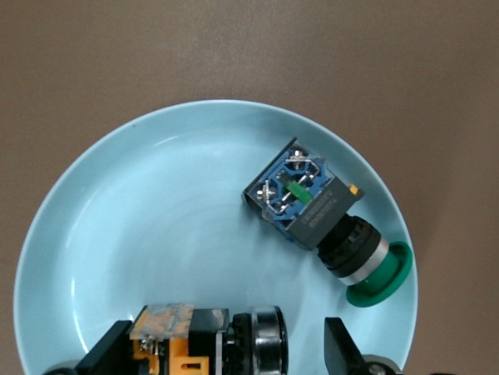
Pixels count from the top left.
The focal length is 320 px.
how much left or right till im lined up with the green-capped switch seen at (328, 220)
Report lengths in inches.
Right by 1.7 inches
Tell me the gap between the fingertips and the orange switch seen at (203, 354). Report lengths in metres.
Approx. 0.036 metres
